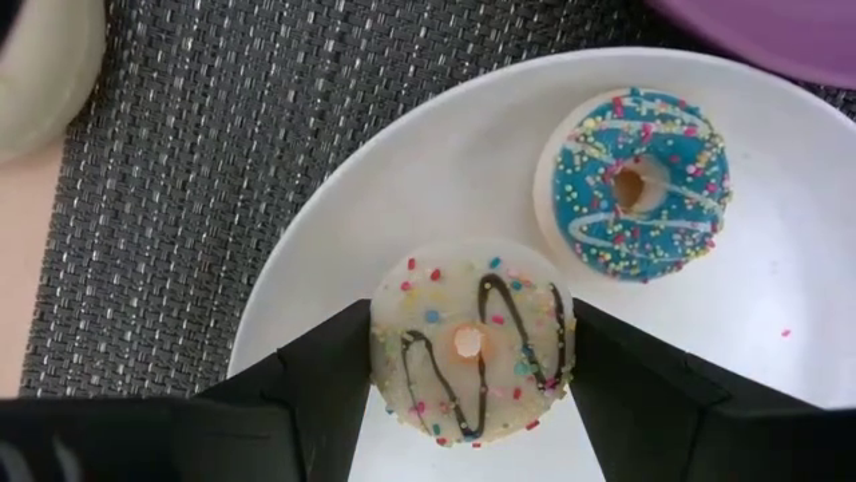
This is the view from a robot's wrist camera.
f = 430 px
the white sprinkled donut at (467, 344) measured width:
4 cm
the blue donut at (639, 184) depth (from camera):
11 cm
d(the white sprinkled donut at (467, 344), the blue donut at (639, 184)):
6 cm
